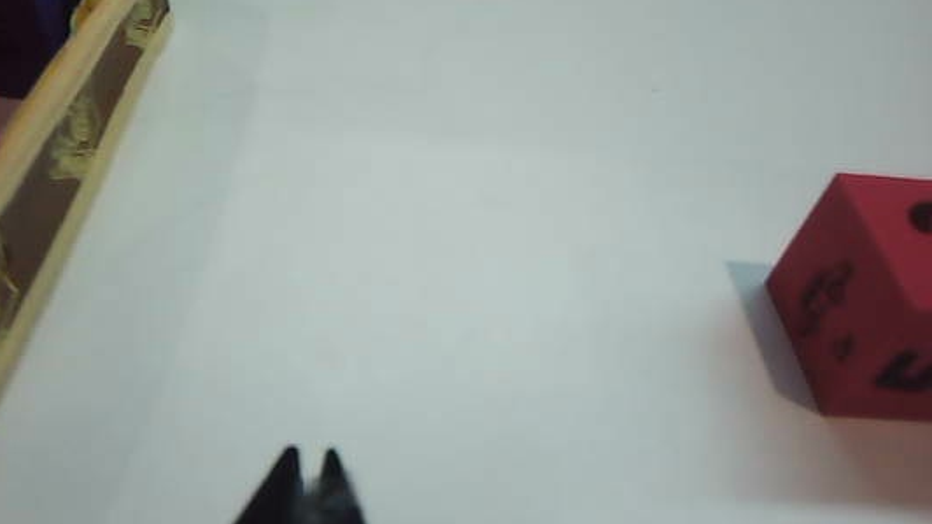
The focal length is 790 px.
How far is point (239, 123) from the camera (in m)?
0.301
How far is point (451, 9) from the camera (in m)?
0.375
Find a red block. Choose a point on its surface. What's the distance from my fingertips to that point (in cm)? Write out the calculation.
Where the fingertips would meet: pixel (308, 480), depth ≈ 9.5 cm
Red block: pixel (852, 277), depth ≈ 22.1 cm
Forward = object depth - fingertip depth = 22.1 - 9.5 = 12.6 cm
Right of the fingertips ≈ 13.8 cm
Down from the fingertips ≈ -0.6 cm
Total distance = sqrt(forward^2 + right^2 + down^2) = sqrt(12.6^2 + 13.8^2 + (-0.6)^2) = 18.7 cm
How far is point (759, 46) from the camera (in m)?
0.375
